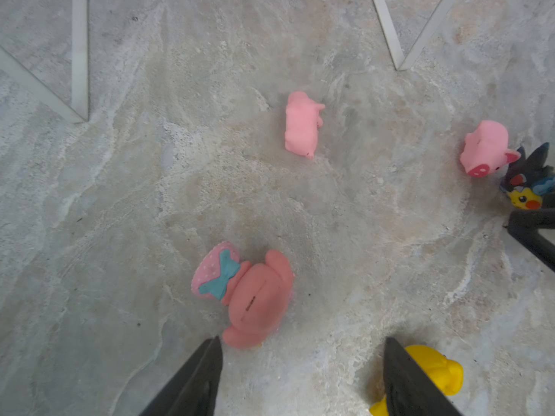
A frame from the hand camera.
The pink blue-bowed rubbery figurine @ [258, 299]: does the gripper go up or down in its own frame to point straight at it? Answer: Down.
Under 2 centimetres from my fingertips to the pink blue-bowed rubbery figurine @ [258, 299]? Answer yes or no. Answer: No.
